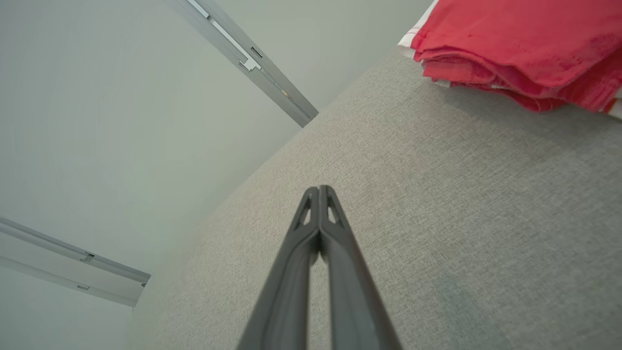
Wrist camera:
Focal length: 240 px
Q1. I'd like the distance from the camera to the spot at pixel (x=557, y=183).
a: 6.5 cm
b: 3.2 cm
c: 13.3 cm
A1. c

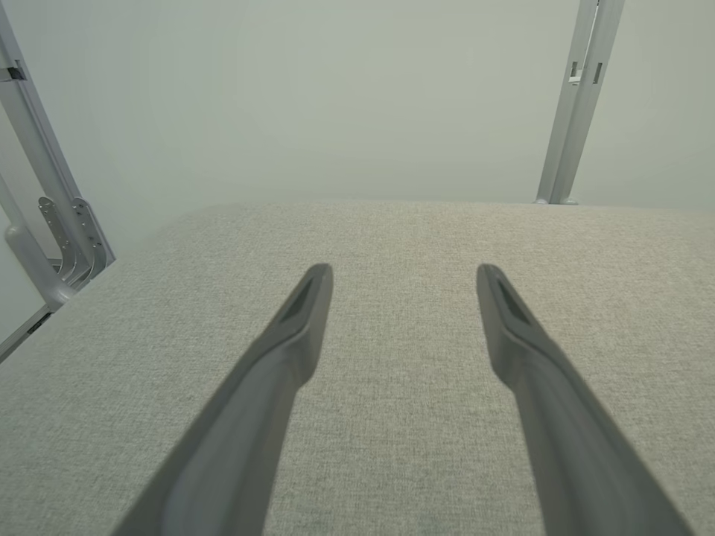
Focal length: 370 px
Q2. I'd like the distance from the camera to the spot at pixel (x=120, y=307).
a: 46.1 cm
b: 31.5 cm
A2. b

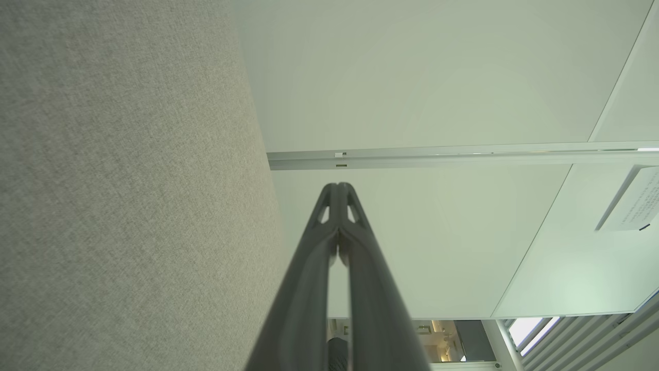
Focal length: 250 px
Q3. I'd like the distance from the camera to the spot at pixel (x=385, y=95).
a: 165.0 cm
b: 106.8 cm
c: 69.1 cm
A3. c

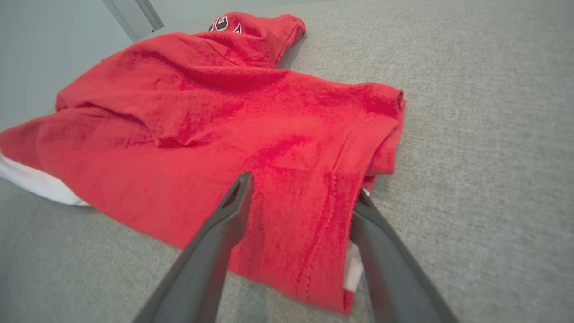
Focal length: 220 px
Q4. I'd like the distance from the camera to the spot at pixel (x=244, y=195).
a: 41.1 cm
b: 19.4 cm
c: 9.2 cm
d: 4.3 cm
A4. c

